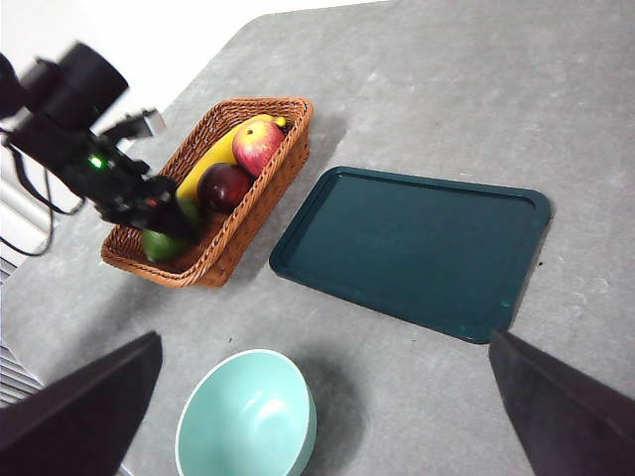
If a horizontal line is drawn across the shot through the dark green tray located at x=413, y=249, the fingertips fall below it.
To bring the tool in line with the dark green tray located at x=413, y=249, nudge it right.
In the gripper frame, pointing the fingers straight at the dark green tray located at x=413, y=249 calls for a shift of 88 mm to the right and 102 mm down.
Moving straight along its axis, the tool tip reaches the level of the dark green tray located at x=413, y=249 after 309 mm.
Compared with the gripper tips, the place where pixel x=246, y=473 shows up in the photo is lower.
